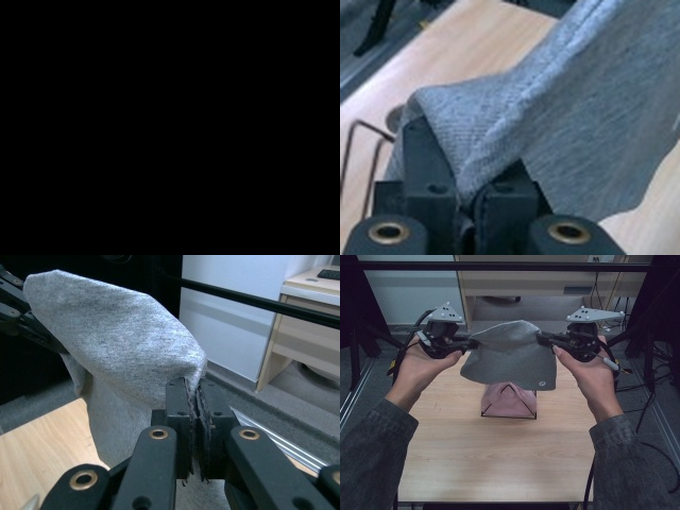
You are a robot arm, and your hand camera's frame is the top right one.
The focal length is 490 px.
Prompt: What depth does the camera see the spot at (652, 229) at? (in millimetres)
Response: 475 millimetres

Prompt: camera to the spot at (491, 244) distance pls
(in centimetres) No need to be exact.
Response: 8 centimetres

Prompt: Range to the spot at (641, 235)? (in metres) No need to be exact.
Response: 0.47 metres

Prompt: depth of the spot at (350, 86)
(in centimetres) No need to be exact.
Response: 141 centimetres

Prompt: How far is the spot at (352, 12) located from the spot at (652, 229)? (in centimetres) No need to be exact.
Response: 144 centimetres

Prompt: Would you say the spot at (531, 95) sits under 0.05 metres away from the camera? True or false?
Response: false

